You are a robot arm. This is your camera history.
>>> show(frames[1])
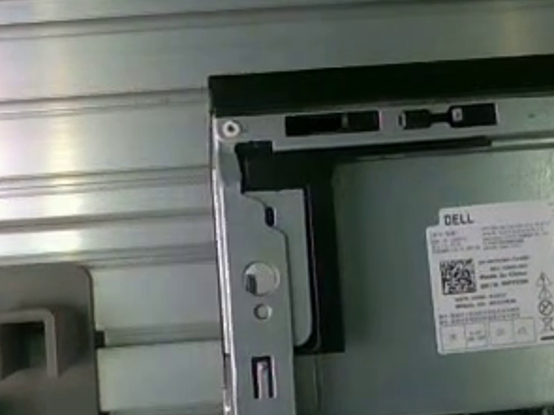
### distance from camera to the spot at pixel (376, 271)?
8.7 inches

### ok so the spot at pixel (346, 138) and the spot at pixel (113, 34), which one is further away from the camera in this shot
the spot at pixel (113, 34)

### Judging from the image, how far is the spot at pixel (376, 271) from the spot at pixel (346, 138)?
1.6 inches

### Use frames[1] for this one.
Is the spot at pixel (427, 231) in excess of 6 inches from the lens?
yes

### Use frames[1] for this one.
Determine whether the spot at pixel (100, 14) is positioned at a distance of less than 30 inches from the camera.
yes

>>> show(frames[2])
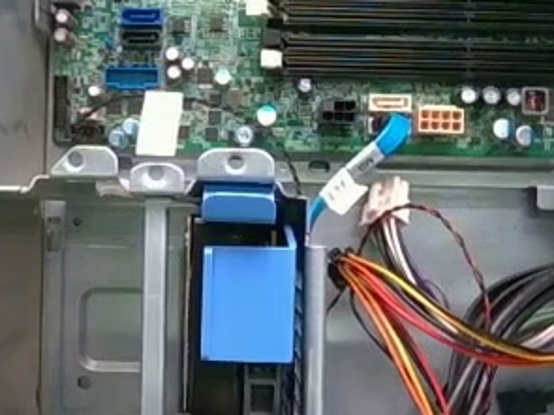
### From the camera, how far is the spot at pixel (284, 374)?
6.9 inches

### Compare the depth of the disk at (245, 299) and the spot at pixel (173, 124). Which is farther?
the spot at pixel (173, 124)

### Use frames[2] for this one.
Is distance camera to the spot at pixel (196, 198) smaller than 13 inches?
yes

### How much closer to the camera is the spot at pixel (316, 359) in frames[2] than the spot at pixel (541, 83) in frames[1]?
1.4 inches

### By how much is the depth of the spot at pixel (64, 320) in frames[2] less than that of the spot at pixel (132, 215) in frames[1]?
2.0 inches

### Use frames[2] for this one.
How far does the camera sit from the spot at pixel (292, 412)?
7.0 inches

